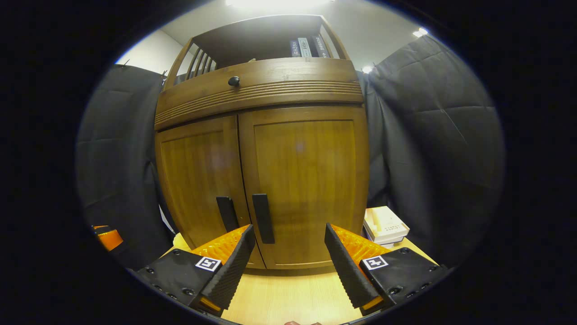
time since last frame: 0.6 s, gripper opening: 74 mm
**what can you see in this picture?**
there's a wooden cabinet with some books on its upper shelf, dark cloth on both sides, a white box, a light wood surface and the orange and black gripper jaws.

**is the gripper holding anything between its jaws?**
no, there's nothing held between the jaws.

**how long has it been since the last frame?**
0.6 s

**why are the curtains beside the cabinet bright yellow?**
they aren't yellow, the cloth on both sides is dark grey or black.

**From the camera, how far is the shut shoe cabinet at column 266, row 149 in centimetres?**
28.7 centimetres

